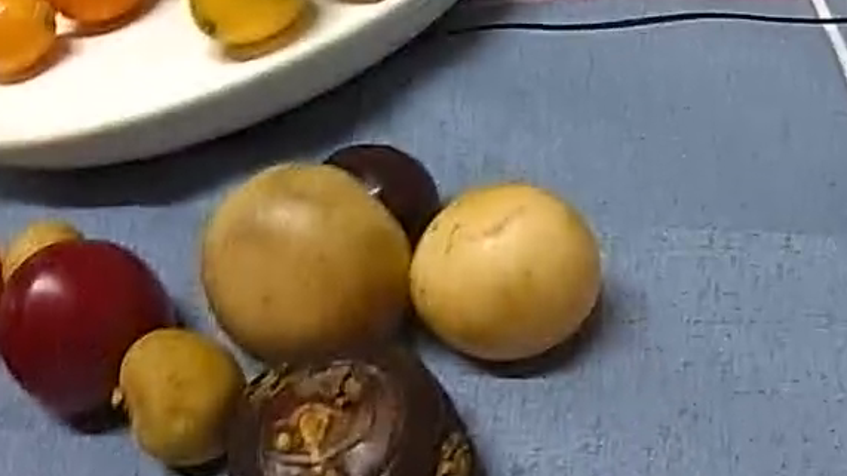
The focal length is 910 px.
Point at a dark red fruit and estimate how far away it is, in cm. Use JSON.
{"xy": [83, 301], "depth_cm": 19.2}
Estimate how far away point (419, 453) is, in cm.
15.8
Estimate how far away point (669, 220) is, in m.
0.21
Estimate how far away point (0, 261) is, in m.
0.24
